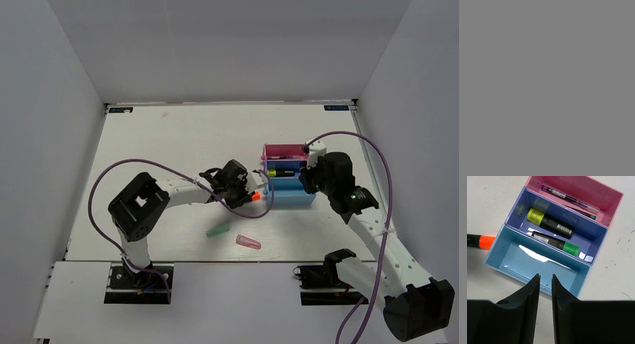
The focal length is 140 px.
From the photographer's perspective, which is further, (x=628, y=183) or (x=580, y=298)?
(x=628, y=183)

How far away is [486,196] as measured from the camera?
1.008 ft

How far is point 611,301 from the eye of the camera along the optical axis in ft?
0.111

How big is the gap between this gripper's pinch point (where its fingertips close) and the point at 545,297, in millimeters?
159

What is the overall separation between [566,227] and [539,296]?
16.0 centimetres

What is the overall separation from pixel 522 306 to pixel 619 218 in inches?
13.05

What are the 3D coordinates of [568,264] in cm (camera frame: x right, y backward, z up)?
(3.8, -29.3, -0.9)

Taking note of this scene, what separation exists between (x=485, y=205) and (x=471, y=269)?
14.6 centimetres

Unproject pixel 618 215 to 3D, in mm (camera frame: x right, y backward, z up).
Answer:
(159, -322, 105)

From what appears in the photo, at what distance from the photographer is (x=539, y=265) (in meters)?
0.297

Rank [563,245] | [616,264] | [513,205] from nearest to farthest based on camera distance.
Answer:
[513,205]
[563,245]
[616,264]

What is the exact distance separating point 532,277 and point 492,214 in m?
0.164

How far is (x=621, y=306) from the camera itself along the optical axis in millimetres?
33

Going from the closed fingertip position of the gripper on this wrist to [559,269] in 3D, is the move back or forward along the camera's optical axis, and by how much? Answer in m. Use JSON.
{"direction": "forward", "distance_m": 0.149}

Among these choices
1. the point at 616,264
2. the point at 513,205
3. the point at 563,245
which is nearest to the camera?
the point at 513,205

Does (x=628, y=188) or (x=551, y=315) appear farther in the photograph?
(x=628, y=188)

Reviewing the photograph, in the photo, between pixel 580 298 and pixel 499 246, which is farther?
pixel 580 298

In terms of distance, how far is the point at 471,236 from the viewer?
28.0 centimetres

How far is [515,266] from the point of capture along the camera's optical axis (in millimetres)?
294

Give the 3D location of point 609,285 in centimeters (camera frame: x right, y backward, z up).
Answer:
(13.1, -30.5, -5.9)

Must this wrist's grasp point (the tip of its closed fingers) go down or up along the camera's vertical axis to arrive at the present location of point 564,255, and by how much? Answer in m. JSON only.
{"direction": "up", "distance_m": 0.027}

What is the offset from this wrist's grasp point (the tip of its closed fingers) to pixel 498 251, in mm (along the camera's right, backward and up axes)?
(-91, -103, 35)

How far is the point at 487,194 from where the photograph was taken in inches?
12.12

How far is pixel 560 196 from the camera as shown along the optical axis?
1.014 ft

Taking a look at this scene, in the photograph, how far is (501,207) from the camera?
30.7 cm

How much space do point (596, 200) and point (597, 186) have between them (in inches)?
1.49

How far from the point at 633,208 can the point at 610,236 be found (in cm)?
9.1
